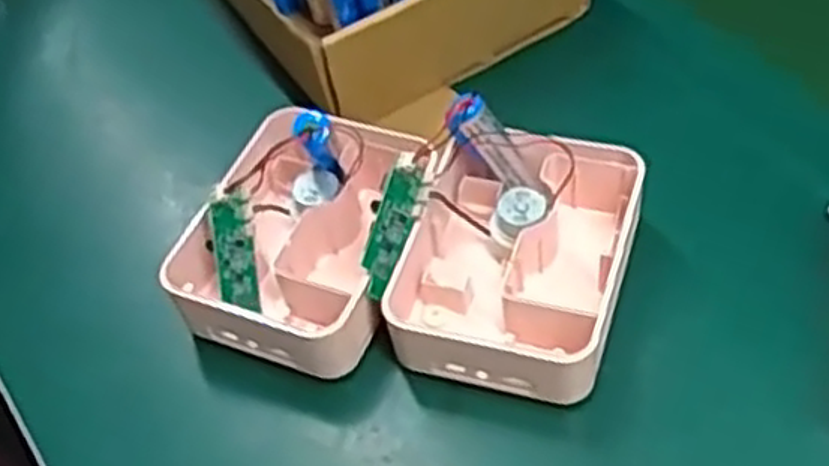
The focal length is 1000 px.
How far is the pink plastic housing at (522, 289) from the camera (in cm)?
48.1
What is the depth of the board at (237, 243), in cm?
48.6
